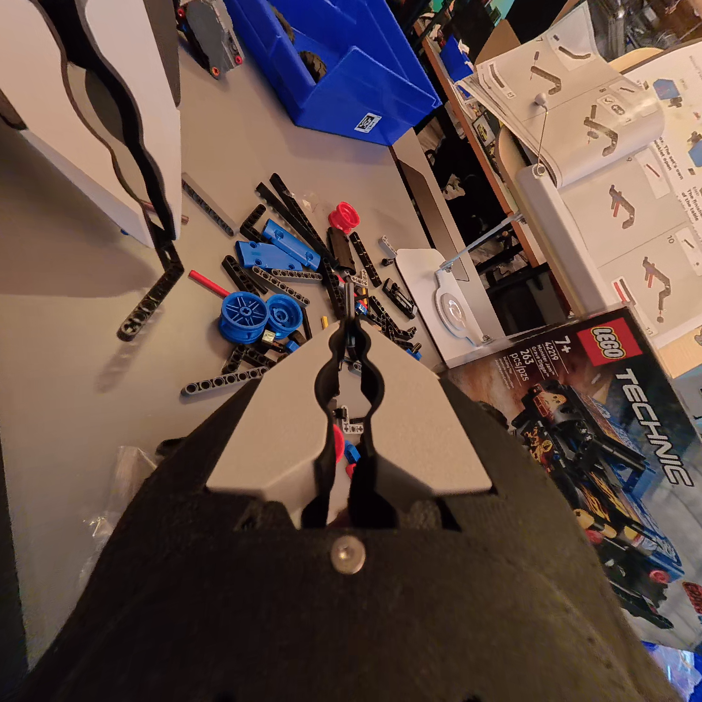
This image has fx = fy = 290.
Looking at this photo, what's the depth of the surface at <97, 77>?
(1) 130 mm
(2) 239 mm

1

Estimate depth: the surface at <319, 8>.
(1) 445 mm
(2) 978 mm

1

Measure the surface at <510, 239> to the surface at <319, 8>, straight line.
(1) 5826 mm
(2) 2654 mm

2

The surface at <257, 333> or the surface at <636, 86>: which one is farther away from the camera?
(1) the surface at <257, 333>
(2) the surface at <636, 86>

2

